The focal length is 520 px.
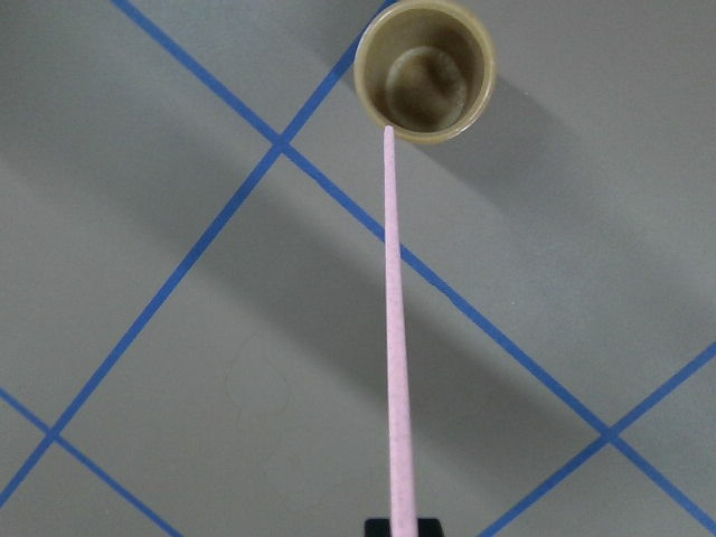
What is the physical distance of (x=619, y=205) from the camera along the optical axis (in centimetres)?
42.2

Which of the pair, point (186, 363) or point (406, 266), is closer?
point (406, 266)

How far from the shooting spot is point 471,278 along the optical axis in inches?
17.77

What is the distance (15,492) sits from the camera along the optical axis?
22.54 inches

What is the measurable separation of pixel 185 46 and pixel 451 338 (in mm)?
340

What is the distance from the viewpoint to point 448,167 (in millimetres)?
431

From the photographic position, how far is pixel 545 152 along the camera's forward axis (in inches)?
16.49

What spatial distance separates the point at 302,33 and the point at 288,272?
0.202 m

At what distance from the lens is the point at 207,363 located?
1.650 ft

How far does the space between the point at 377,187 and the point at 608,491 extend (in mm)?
356

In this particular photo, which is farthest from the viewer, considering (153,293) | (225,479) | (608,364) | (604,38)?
(225,479)

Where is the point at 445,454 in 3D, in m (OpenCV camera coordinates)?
(0.083, 0.180, 0.496)

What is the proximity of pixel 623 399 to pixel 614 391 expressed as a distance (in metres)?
0.012

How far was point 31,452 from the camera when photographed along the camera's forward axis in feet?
1.823

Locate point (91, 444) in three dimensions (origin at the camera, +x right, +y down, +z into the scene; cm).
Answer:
(-28.2, 18.7, 54.3)

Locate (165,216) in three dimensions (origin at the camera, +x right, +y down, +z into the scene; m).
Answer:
(-0.177, -0.046, 0.471)

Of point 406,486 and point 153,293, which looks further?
point 153,293

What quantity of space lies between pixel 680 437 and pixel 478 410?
18.1cm

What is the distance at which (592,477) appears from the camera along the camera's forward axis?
48.1 centimetres

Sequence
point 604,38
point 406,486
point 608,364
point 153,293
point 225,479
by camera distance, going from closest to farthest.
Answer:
point 406,486 → point 604,38 → point 608,364 → point 153,293 → point 225,479

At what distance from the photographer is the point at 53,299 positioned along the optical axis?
506 millimetres

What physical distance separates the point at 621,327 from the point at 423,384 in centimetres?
18.0

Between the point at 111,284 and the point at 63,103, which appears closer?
the point at 63,103
